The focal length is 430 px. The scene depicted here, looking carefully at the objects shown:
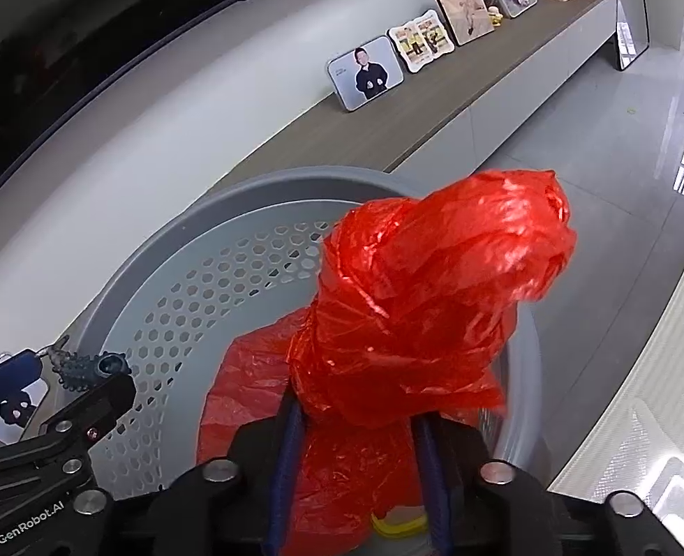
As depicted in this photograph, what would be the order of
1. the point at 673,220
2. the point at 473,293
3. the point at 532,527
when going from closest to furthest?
the point at 532,527 < the point at 473,293 < the point at 673,220

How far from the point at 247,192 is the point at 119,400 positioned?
153 mm

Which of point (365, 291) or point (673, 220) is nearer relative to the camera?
point (365, 291)

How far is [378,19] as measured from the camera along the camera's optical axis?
0.92m

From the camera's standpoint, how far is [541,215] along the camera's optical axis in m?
0.08

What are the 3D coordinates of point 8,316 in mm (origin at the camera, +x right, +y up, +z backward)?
(-670, -70, -665)

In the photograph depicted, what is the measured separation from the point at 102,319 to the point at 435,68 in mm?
933

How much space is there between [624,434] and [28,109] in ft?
2.47

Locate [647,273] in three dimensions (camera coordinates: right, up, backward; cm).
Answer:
(75.4, 1.7, -86.9)

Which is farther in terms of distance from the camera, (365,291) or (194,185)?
(194,185)

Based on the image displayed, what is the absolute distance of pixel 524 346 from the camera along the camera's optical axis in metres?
0.16

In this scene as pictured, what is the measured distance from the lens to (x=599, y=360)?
0.79 metres

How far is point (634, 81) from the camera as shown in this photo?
4.287 feet

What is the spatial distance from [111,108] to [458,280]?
0.78 metres

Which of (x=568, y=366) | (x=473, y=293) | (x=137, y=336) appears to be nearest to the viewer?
(x=473, y=293)

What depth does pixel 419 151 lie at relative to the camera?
2.575ft

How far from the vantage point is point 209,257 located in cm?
29.1

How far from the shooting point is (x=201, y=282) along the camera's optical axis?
11.77 inches

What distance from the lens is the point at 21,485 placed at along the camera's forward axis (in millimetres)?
99

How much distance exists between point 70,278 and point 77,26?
486 mm

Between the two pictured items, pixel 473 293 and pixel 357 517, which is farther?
pixel 357 517

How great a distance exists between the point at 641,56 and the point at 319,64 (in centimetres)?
158.7

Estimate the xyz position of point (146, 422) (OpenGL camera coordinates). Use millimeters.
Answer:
(-141, -102, -273)
